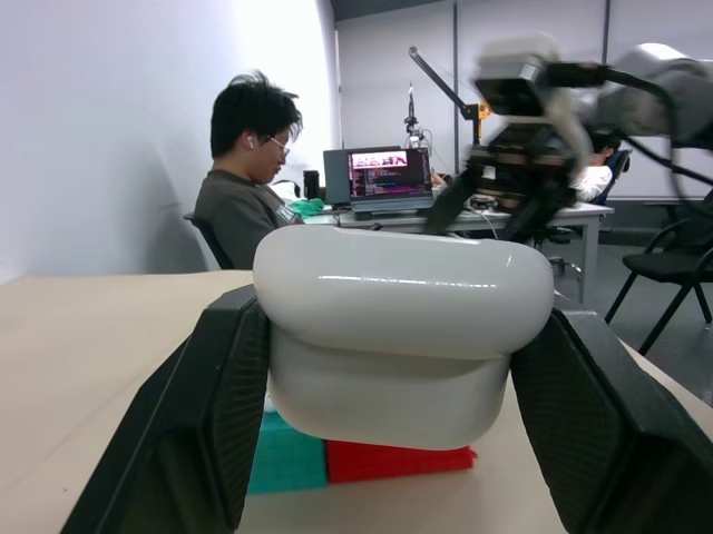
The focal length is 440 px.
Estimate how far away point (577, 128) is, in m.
0.301
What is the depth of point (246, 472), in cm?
7.3
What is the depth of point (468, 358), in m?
0.080
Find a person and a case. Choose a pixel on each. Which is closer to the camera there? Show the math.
Person: pixel (251, 179), depth ≈ 110.1 cm
Case: pixel (401, 323), depth ≈ 7.4 cm
Compare the depths: 7.4 < 110.1
Closer: case
